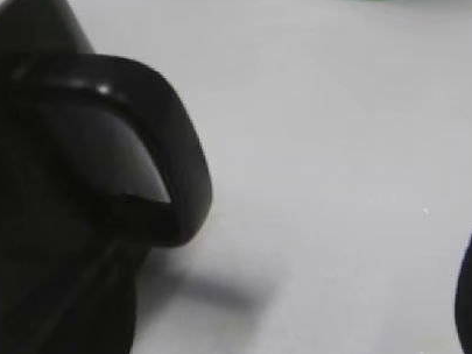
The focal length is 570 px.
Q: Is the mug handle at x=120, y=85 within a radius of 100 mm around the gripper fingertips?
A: Yes.
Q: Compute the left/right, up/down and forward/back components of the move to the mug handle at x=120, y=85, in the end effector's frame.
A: 34 mm left, then 41 mm up, then 10 mm forward.
